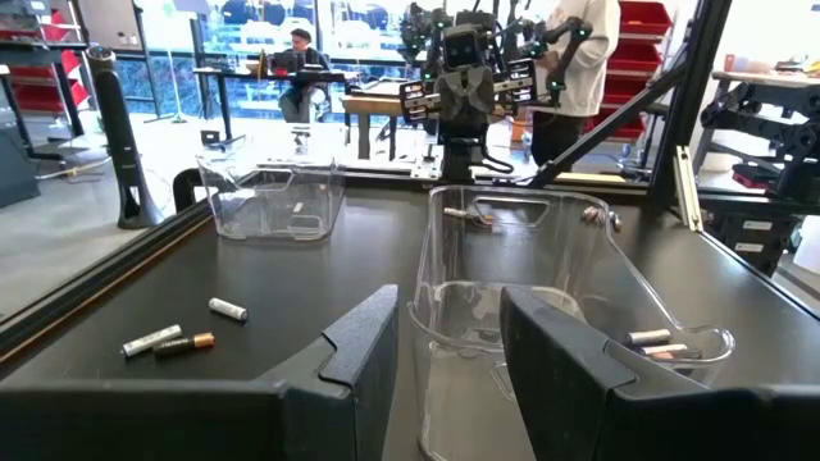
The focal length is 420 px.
### Is the claw right of the white battery at (141, 345)? Answer in JSON.
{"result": true}

### Hey, can you tell whether the gripper is left or right of the black-and-copper battery at (186, 345) in this picture? Answer in JSON.
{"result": "right"}

